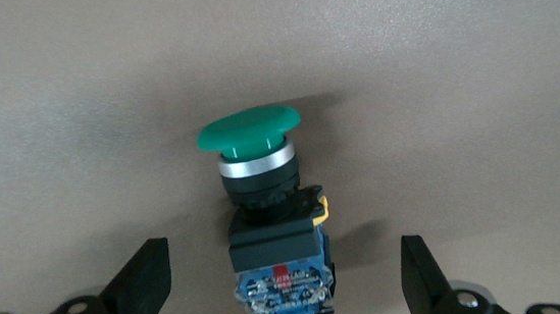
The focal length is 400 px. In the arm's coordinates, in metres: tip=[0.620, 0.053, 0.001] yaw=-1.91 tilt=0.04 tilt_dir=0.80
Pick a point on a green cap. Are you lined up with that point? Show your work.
Green cap: at (246, 135)
Going straight down, the gripper lands at: (285, 244)
Offset right in the image ≈ -0.013 m
Offset up in the image ≈ 0.048 m
Image right, in the arm's axes = (cos(yaw), sin(yaw)) = (cos(-1.91), sin(-1.91)) = (-0.333, -0.943)
Image up, in the arm's axes = (-sin(yaw), cos(yaw)) = (0.943, -0.333)
Move = offset right × image right + offset up × image up = -0.013 × (-0.333, -0.943) + 0.048 × (0.943, -0.333) = (0.050, -0.004) m
New position = tip + move = (0.620, 0.053) + (0.050, -0.004) = (0.670, 0.049) m
Distance to move = √(0.050² + (-0.004)²) = 0.050 m
Lined up (within 0.02 m)? 0.050 ≥ 0.02, so no
